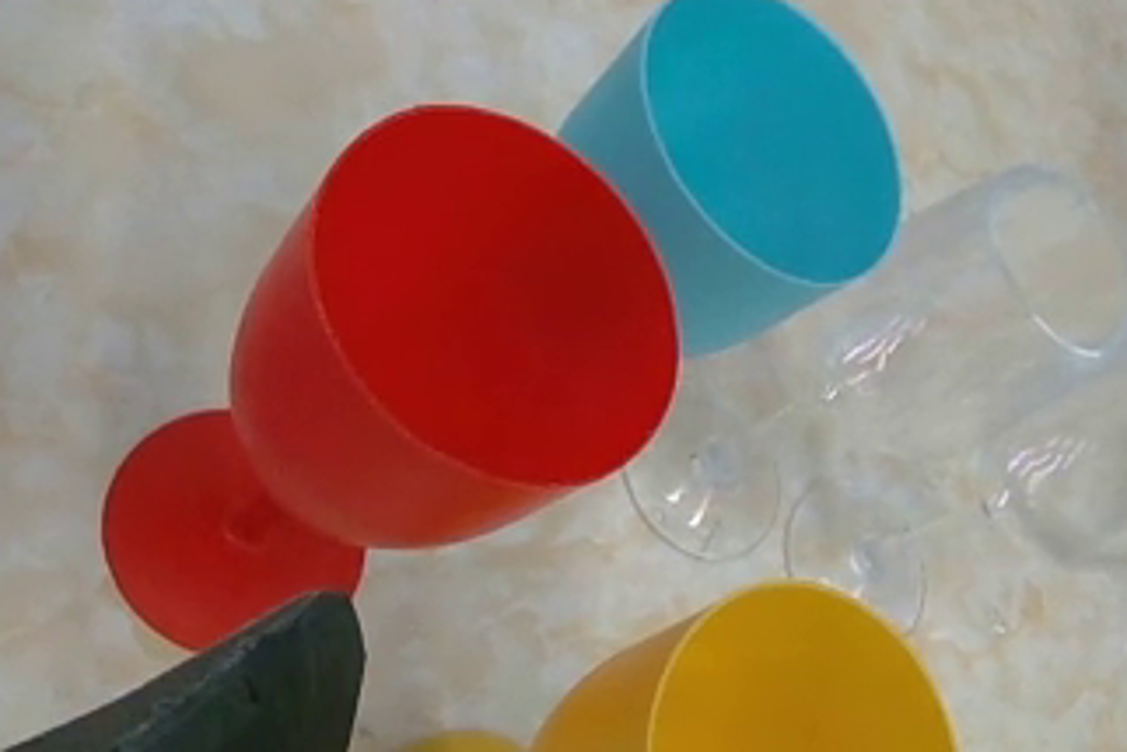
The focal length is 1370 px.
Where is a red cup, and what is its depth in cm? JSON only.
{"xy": [456, 348], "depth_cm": 32.9}
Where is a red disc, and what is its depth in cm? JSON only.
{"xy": [208, 554], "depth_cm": 38.1}
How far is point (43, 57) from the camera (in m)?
0.407
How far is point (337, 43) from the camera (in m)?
0.472
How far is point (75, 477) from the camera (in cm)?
37.3
